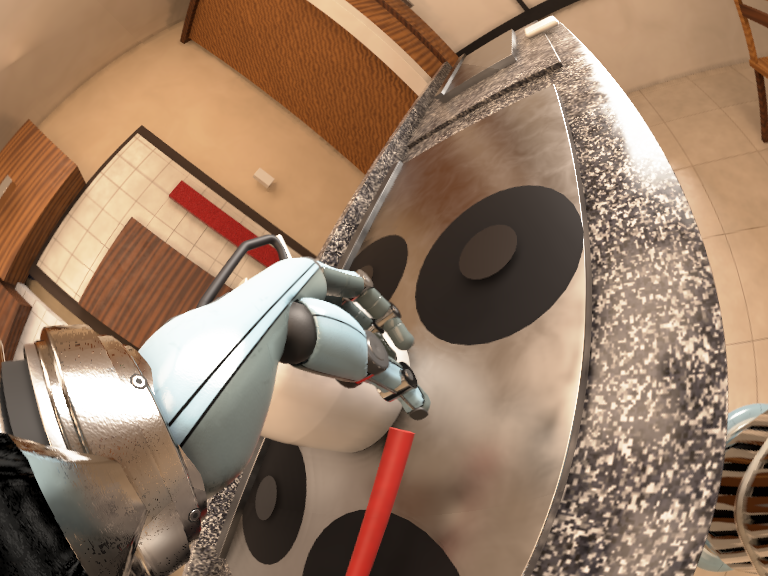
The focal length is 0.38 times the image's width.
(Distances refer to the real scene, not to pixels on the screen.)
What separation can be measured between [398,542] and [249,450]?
0.879 feet

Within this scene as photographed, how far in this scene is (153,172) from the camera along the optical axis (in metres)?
1.203

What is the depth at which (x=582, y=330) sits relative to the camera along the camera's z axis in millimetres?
218

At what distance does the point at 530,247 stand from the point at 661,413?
0.234 m

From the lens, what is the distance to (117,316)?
1.011 metres

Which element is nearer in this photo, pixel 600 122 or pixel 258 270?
pixel 600 122

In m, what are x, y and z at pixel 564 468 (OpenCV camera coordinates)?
(0.141, 0.141, 0.167)

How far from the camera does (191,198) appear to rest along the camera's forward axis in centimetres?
132.2

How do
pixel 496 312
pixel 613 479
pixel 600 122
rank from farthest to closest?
pixel 600 122
pixel 496 312
pixel 613 479

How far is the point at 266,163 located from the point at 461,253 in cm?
185.4

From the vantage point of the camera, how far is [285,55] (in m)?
1.436

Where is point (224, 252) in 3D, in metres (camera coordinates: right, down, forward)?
(-0.895, -0.199, 1.463)

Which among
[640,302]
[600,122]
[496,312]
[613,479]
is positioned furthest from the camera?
[600,122]

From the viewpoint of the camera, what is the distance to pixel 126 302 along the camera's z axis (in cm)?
105.2

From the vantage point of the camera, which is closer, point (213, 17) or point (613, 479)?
point (613, 479)

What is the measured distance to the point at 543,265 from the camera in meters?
0.289

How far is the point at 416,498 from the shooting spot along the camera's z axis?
0.239 meters

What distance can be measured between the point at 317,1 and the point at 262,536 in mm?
2075

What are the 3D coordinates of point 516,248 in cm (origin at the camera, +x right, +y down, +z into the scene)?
(16.4, -4.9, 33.3)

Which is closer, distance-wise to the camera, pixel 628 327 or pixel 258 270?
pixel 628 327

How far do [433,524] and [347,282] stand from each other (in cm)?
23.6

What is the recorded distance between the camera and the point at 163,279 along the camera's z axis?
1.196m

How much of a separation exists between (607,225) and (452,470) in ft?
1.055
